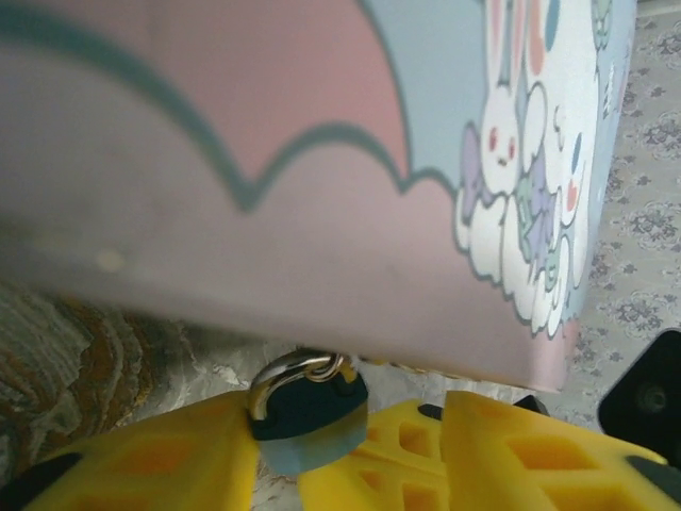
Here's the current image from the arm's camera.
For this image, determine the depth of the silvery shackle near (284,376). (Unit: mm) 86 mm.
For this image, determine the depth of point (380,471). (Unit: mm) 109 mm.
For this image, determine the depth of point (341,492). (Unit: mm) 104 mm.
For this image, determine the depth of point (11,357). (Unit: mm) 73 mm.
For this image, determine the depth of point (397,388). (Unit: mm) 202 mm.
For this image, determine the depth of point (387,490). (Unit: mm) 105 mm.
